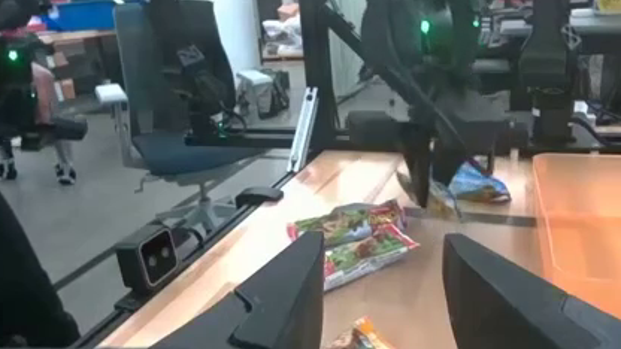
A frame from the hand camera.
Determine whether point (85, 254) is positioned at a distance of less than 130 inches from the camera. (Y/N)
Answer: Y
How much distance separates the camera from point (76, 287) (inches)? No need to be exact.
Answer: Relative to the camera, point (76, 287) sits at a depth of 81 inches.
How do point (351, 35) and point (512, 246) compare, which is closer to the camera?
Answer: Of point (351, 35) and point (512, 246), the camera is closer to point (512, 246).
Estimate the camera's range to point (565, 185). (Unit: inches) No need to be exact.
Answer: The z-distance from the camera to point (565, 185) is 20 inches.
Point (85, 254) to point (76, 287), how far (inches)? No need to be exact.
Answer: Measured point to point, point (85, 254) and point (76, 287) are 11 inches apart.
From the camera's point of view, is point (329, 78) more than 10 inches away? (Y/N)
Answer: Y
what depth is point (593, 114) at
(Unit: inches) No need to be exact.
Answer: In camera coordinates, point (593, 114) has a depth of 28 inches.
